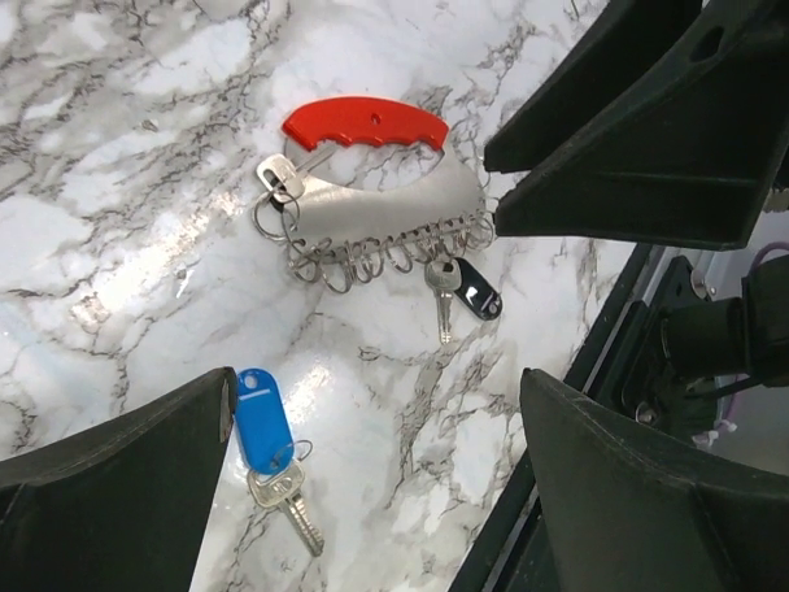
If the silver key at (441,273) started tipping sideways toward the blue-headed key at (262,427), which side of the silver key at (441,273), left or right as the camera sees it, would need a brace?
left
In a Cartesian frame with y pointing up over the image, would subtracting the y of the blue-headed key at (262,427) from the y of the red handle give a positive or negative number?
positive
If this photo were placed immediately to the left of another photo, would the blue-headed key at (262,427) be closer to the join than to this photo's outer edge?
no
Reading the image line by line, starting at the top like a page of text, which of the blue-headed key at (262,427) or the red handle comes earlier?
the red handle
